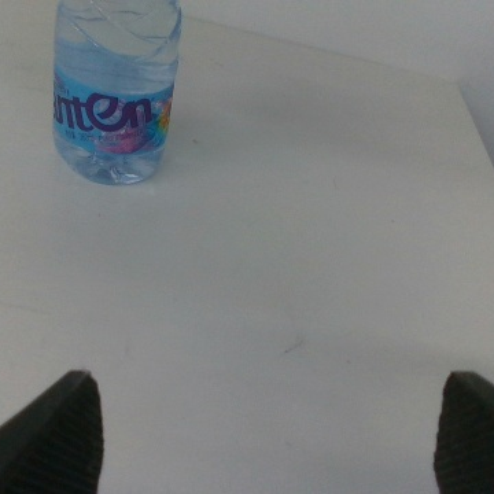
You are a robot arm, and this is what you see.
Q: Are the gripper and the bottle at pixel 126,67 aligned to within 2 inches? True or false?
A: false
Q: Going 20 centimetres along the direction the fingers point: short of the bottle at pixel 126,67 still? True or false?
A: true
